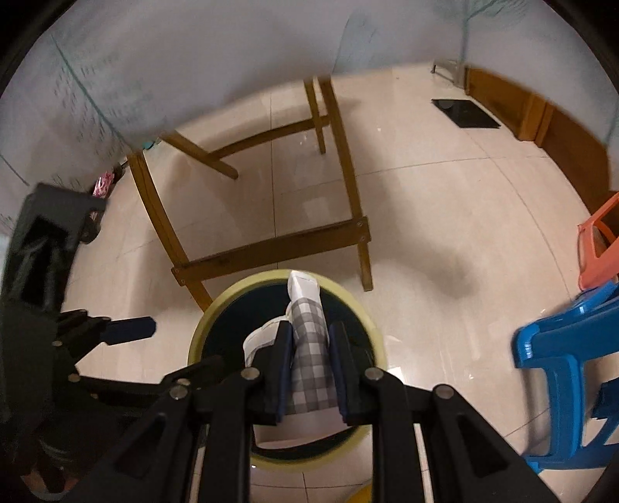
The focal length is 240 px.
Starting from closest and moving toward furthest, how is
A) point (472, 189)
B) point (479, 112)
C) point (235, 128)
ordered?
point (472, 189)
point (479, 112)
point (235, 128)

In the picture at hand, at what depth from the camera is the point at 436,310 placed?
445 millimetres

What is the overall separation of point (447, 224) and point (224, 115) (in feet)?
4.42

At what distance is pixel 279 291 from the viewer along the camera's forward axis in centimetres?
30.2

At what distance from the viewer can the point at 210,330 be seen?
28.0 cm

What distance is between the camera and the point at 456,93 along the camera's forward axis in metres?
0.83

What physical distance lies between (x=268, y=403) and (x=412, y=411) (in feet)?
0.15

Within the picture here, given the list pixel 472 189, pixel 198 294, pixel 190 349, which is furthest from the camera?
pixel 472 189

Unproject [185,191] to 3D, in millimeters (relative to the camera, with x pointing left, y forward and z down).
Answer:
(516, 851, -311)

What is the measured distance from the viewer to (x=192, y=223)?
744 millimetres

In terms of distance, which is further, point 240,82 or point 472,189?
point 472,189

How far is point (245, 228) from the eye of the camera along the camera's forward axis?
2.187 ft

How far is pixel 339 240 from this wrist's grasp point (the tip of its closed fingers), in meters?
0.29

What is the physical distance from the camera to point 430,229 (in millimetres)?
528

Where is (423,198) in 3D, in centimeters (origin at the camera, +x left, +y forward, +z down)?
(-30.6, 57.3, -18.5)

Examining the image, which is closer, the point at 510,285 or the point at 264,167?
the point at 510,285

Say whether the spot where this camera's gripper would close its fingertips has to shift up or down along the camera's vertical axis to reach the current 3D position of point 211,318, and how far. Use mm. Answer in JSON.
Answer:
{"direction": "down", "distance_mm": 30}

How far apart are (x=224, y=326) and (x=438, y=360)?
1.313 feet

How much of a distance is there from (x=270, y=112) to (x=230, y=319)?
1.13 metres

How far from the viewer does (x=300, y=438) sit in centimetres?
8.1

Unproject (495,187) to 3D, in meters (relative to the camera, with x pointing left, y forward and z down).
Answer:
(-0.573, 0.536, -0.245)

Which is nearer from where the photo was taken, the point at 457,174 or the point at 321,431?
the point at 321,431

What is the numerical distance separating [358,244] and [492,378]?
40.9cm

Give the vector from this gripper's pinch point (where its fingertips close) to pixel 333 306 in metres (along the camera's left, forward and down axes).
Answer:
(-0.026, 0.148, 0.011)

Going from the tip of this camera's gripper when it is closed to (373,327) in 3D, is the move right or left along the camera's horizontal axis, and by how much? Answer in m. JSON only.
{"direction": "right", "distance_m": 0.064}

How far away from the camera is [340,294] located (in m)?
0.26

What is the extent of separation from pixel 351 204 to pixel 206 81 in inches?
13.71
